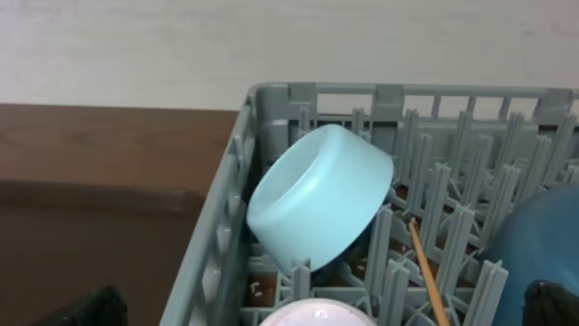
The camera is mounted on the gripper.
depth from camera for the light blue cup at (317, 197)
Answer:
Roughly 9.9 in.
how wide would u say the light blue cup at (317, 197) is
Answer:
4.0 in wide.
